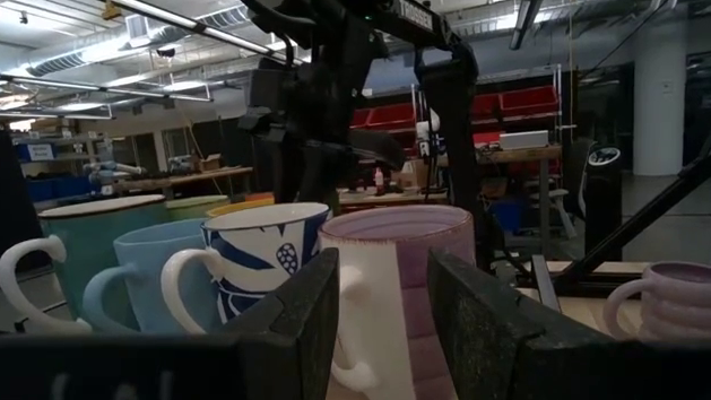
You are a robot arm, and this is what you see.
depth of point (79, 54) (meters): 4.05
the lavender mug at pixel (399, 258) range from camera (meters): 0.17
